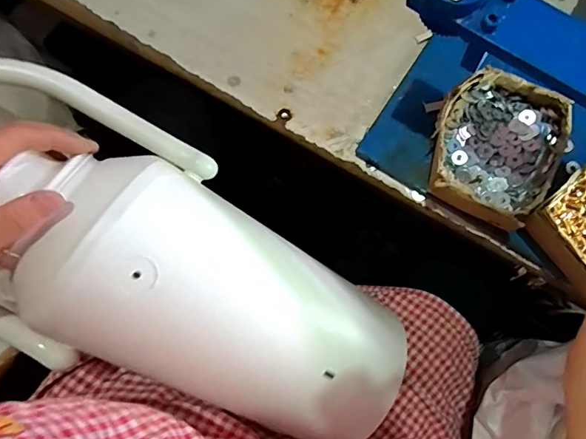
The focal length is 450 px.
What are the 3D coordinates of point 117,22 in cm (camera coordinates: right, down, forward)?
(-18.7, -21.9, 54.6)

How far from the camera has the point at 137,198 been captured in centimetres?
34.4

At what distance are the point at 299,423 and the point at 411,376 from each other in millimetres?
154

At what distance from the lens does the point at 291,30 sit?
51.0 cm

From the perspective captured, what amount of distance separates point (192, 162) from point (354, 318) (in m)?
0.193

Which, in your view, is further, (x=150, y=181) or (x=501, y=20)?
(x=150, y=181)

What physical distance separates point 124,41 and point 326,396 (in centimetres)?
43.4

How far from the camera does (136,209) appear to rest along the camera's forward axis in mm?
342

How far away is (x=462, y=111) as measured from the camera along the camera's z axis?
16.71 inches

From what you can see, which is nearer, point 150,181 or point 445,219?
point 150,181

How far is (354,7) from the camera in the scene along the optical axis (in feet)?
1.652

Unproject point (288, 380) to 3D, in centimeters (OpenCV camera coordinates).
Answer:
(0.0, 13.2, 38.6)

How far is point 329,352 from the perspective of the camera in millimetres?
390

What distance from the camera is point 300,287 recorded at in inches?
15.58

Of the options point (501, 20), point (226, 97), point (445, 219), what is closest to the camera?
point (501, 20)

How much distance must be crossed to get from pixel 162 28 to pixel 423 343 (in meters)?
0.460

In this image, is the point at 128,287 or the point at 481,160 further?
the point at 481,160

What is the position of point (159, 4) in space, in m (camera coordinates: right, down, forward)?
(-0.144, -0.242, 0.544)

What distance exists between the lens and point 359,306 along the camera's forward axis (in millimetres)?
412

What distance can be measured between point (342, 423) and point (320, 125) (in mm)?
292

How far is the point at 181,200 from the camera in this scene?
363 mm

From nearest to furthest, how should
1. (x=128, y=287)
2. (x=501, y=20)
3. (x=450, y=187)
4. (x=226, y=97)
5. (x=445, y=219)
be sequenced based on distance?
(x=501, y=20) < (x=128, y=287) < (x=450, y=187) < (x=445, y=219) < (x=226, y=97)

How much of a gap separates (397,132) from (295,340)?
227mm
